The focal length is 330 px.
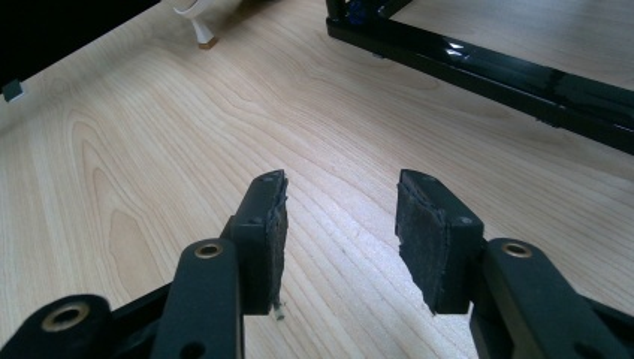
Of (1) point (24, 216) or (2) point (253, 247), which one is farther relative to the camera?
(1) point (24, 216)

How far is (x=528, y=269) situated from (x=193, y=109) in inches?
10.68

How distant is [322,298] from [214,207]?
9.4cm

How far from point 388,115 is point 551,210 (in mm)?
107

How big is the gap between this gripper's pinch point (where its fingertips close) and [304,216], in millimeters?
78

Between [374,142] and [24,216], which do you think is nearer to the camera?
[374,142]

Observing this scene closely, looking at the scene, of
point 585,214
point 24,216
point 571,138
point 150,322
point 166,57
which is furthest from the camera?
point 166,57

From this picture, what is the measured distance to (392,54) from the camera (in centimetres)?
24.7

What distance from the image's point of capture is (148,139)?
0.269 meters

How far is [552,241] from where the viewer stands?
14.7 cm

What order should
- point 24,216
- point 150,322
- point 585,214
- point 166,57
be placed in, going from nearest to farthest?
point 150,322 → point 585,214 → point 24,216 → point 166,57

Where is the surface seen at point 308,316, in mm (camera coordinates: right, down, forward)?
(-3, 65, 154)

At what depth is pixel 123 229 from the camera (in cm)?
21.7

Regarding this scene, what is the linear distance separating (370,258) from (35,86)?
45.9 centimetres

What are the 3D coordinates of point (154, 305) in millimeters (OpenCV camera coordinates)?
(-33, 26, 65)

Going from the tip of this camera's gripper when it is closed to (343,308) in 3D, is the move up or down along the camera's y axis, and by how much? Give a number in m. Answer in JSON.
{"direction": "down", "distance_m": 0.054}

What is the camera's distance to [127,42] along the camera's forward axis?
39.8 cm

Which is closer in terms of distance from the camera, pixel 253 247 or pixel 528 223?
pixel 253 247

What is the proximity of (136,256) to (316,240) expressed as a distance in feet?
0.376

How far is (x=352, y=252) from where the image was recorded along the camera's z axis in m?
0.168

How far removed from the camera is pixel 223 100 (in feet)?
0.901

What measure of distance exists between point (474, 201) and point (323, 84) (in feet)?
0.473

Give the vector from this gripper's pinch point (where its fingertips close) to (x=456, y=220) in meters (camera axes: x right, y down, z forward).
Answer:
(0.022, 0.003, -0.041)

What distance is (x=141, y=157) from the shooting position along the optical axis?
0.843 feet

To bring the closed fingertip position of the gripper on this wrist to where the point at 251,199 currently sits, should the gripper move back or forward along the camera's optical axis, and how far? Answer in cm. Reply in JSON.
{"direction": "back", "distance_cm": 2.8}

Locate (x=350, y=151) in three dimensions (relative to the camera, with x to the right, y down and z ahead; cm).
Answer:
(2.2, -1.7, 20.7)

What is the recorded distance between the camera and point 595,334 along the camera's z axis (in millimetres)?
48
